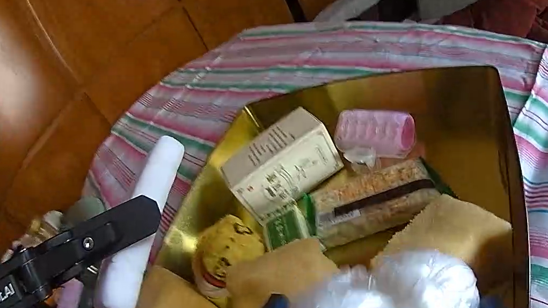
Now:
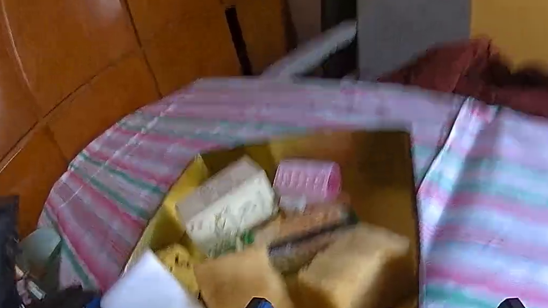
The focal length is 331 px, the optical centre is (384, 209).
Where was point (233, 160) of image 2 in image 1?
[287, 112]
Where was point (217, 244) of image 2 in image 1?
[271, 209]
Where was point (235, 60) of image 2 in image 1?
[285, 8]
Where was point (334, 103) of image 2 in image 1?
[399, 45]
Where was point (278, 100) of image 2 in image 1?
[335, 43]
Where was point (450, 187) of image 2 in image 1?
[540, 143]
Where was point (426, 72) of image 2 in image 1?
[499, 13]
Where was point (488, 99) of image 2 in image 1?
out of view
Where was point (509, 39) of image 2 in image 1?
out of view
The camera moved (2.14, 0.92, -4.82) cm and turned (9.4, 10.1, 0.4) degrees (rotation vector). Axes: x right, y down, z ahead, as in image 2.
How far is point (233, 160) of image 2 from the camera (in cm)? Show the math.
Match in image 1: (287, 112)
Lens distortion: too large to triangulate
Depth ≈ 37.8 cm
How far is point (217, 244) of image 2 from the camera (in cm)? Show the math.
Match in image 1: (271, 209)
Lens distortion: too large to triangulate
Depth ≈ 30.5 cm
